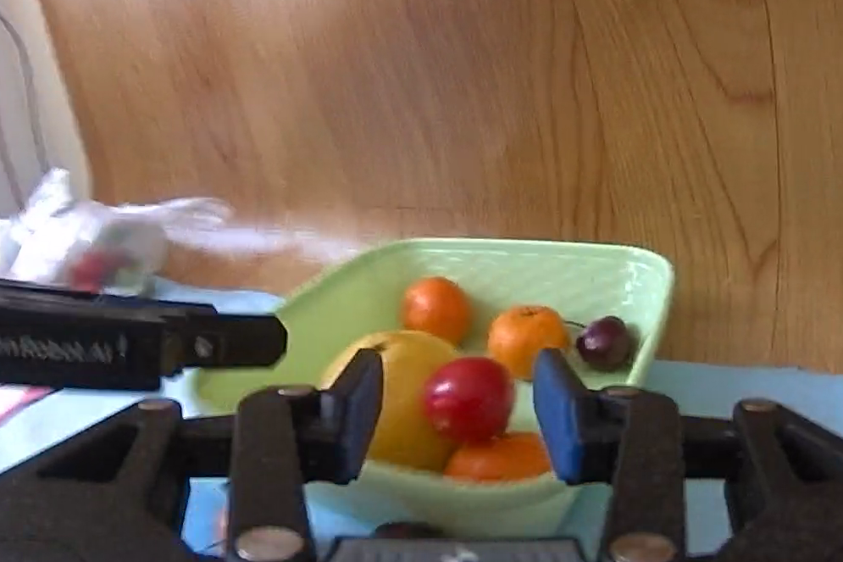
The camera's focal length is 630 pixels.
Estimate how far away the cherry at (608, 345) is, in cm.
27.6
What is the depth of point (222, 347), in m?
0.180
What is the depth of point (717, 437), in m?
0.084
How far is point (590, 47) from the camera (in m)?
0.278
